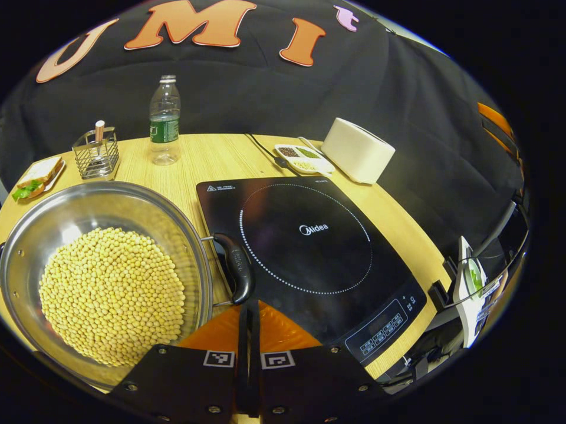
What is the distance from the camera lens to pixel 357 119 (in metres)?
0.79

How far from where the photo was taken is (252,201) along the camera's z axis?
0.817ft

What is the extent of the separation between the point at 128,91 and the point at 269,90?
467 millimetres

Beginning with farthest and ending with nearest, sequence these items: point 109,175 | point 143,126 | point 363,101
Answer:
point 363,101, point 143,126, point 109,175

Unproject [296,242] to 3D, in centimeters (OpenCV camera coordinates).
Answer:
(1.7, 4.1, 22.2)

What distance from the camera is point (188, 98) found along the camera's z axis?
43.3cm

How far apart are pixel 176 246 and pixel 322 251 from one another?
0.17 metres

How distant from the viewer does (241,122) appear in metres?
0.60

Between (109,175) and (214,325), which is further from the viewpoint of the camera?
(109,175)

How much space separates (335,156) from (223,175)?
36.4 centimetres

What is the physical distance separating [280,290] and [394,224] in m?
0.42

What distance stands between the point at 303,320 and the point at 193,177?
1.093ft

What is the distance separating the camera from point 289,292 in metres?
0.17

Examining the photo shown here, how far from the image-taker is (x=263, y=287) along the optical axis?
6.55 inches

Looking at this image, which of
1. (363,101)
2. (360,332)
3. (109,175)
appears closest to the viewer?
(360,332)

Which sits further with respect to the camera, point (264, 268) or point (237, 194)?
point (237, 194)

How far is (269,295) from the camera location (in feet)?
0.53

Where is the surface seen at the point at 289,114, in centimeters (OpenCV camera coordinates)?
(4.2, -43.0, 64.7)

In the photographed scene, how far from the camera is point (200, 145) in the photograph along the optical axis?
44.2cm

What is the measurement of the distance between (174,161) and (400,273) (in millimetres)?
501

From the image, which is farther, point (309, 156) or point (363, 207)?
point (309, 156)

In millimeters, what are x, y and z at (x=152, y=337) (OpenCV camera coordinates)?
(-113, 137, 106)

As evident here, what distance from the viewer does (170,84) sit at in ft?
0.74
